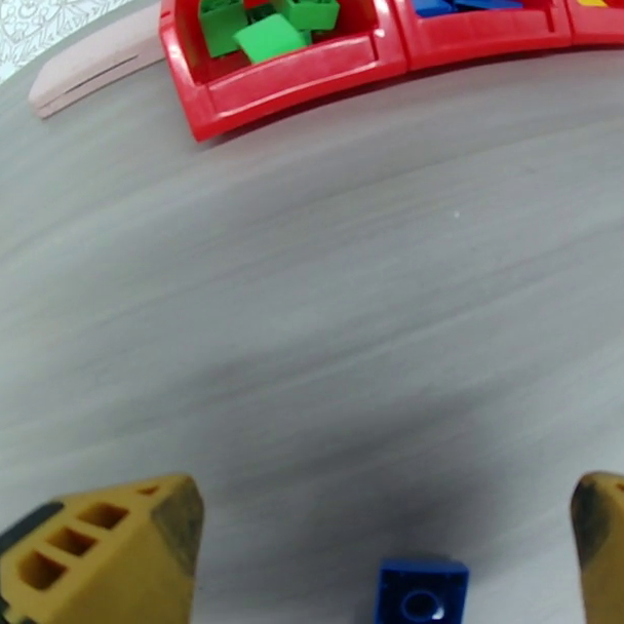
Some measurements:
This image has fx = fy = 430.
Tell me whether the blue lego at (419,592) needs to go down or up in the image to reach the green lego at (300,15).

up

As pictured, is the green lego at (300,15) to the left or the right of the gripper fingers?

left

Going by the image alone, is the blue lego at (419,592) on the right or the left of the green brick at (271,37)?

right

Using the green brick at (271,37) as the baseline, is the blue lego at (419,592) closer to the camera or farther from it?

closer

